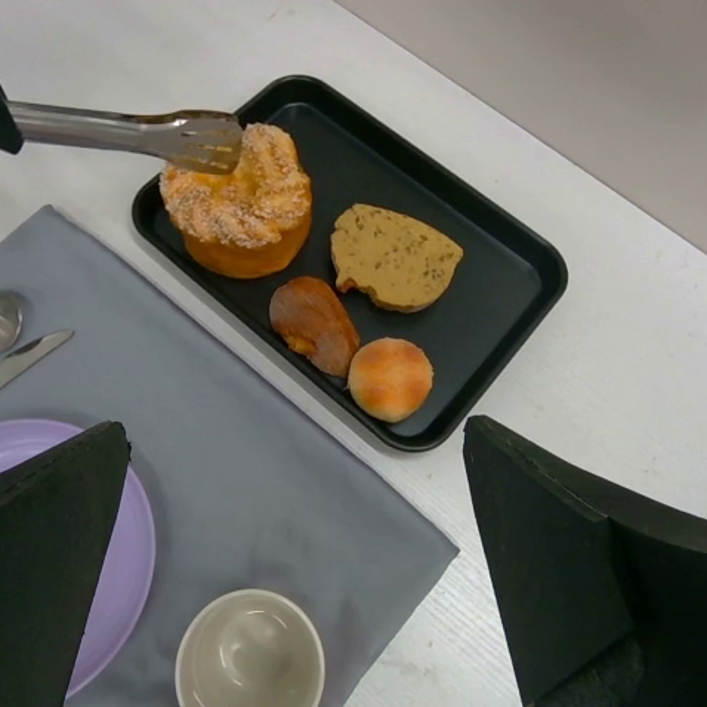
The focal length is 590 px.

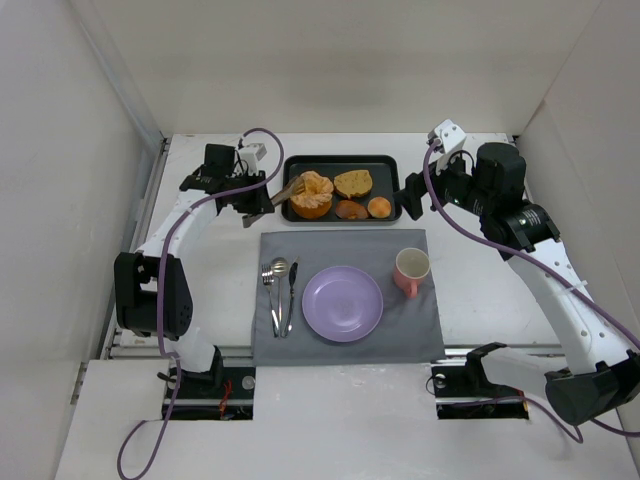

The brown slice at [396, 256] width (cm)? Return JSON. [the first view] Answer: {"result_cm": 10.9}
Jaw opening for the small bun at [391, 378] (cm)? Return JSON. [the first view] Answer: {"result_cm": 6.5}
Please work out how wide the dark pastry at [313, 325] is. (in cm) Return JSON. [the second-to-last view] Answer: {"result_cm": 5.5}
